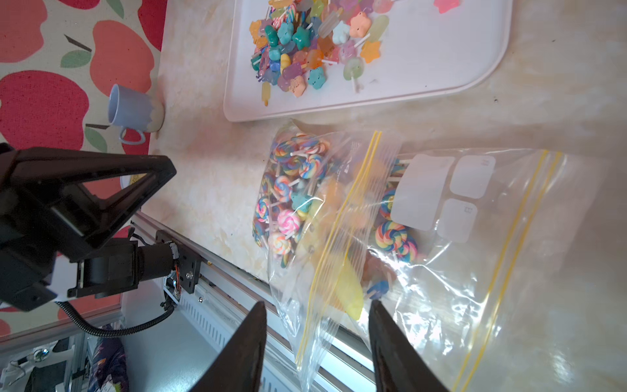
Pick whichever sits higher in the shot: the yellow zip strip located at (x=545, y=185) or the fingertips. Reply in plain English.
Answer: In the shot, the yellow zip strip located at (x=545, y=185) appears higher than the fingertips.
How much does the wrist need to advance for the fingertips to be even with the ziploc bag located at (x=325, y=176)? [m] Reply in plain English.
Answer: The forward distance from the fingertips along the tool axis to the ziploc bag located at (x=325, y=176) is 0.122 metres.
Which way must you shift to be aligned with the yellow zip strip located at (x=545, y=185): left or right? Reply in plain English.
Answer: Compared with the jaws, the yellow zip strip located at (x=545, y=185) is off to the right.
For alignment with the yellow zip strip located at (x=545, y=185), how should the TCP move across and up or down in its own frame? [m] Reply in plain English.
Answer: To line the gripper up with the yellow zip strip located at (x=545, y=185) in its own frame, it should move 0.121 metres to the right and 0.038 metres up.
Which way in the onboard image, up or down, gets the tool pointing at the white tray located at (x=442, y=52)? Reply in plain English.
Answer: To point straight at the white tray located at (x=442, y=52), the robot's hand shifts in its camera picture up.
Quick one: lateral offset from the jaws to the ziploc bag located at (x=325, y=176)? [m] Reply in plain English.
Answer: The side offset from the fingertips to the ziploc bag located at (x=325, y=176) works out to 0.009 metres to the right.
